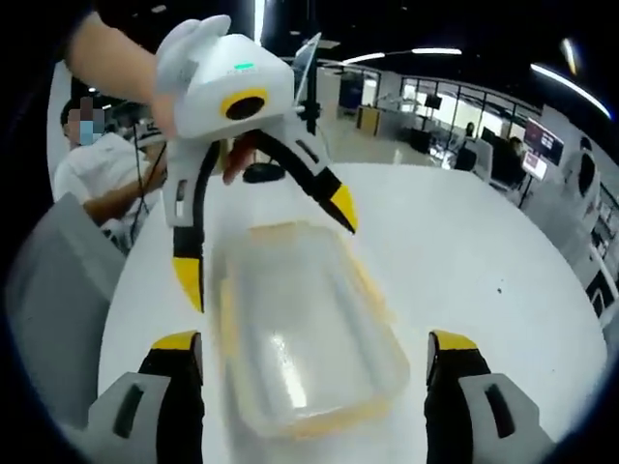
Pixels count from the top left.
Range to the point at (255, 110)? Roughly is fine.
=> It's roughly 4 inches from the lens.
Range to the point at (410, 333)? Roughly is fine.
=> It's roughly 8 inches from the lens.
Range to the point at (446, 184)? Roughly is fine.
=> It's roughly 21 inches from the lens.
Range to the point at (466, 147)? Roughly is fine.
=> It's roughly 116 inches from the lens.
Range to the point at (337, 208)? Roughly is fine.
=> It's roughly 7 inches from the lens.
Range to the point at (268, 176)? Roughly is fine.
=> It's roughly 18 inches from the lens.
